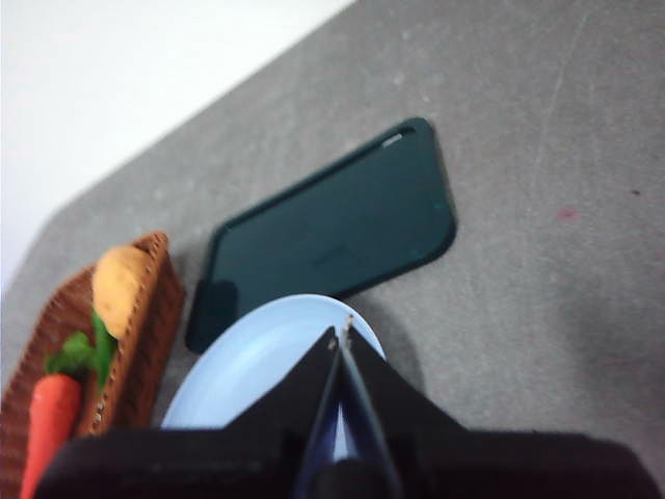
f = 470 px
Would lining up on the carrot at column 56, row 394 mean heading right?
no
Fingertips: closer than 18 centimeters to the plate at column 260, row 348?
no
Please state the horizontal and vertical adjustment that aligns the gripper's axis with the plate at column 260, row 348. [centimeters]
6.4 to the left, 13.5 down
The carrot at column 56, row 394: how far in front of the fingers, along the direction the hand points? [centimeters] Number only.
26.8
